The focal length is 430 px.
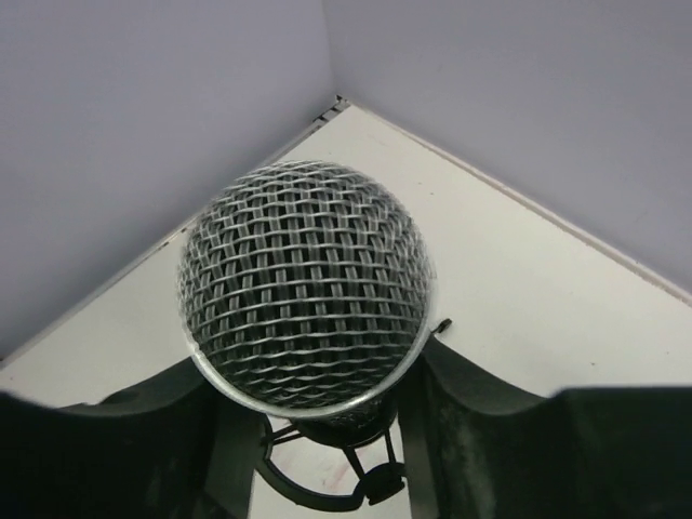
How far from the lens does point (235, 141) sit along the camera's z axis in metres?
0.664

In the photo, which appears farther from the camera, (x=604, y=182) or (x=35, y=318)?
(x=35, y=318)

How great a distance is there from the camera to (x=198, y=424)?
7.6 cm

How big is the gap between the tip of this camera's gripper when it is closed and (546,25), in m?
0.434

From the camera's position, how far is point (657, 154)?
433 millimetres

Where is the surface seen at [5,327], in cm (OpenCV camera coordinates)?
(-45.4, 8.7, 55.6)

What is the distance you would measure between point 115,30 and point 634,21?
515 mm

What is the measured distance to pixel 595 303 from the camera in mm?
510

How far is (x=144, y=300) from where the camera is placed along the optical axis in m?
0.564

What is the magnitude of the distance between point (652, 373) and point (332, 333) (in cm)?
51.9

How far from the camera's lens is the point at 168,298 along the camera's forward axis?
22.13 inches

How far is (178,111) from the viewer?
0.566 m

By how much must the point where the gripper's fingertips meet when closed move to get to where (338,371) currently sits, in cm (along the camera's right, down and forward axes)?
(0.4, 0.3, -6.3)

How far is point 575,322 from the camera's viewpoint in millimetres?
500

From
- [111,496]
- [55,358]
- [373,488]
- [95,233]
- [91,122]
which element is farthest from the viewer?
[95,233]

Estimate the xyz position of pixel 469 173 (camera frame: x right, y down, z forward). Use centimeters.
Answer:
(18.0, -13.1, 63.1)

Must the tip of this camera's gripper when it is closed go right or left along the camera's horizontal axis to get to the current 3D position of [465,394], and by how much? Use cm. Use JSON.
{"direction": "right", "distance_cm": 2.7}

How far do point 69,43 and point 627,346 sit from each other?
27.10 inches

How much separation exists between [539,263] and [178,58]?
0.523 m

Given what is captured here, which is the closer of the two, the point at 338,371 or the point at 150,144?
the point at 338,371

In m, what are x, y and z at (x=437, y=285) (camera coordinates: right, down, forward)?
(0.112, 0.031, 0.539)

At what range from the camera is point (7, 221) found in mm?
484

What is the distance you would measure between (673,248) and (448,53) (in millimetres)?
359

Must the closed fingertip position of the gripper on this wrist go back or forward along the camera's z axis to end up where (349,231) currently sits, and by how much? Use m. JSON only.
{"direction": "back", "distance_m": 0.059}

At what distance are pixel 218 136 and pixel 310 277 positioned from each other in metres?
0.611

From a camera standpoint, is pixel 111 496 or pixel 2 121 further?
pixel 2 121

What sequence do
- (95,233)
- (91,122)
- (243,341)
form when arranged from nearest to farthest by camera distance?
(243,341) → (91,122) → (95,233)
